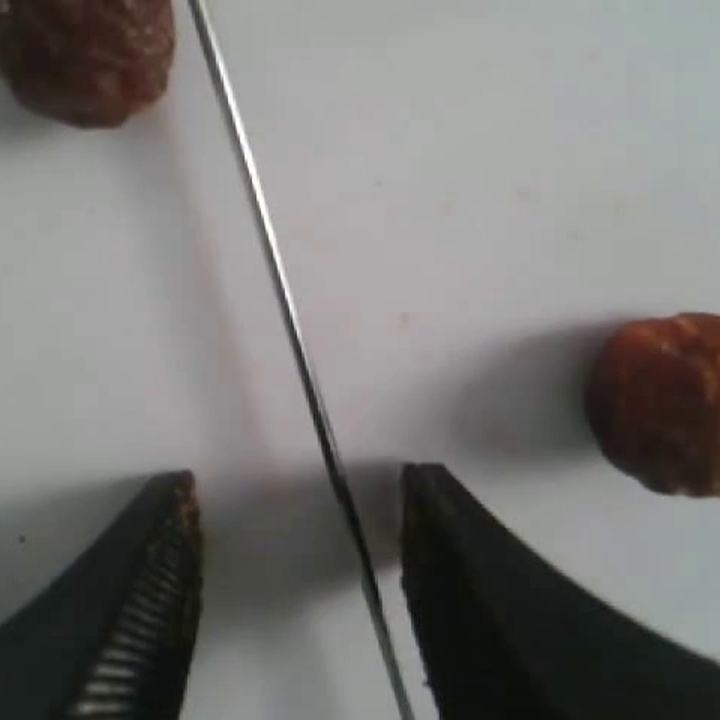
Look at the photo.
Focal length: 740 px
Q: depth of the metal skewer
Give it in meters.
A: 0.105 m
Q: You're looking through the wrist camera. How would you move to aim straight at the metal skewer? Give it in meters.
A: 0.013 m left, 0.074 m up
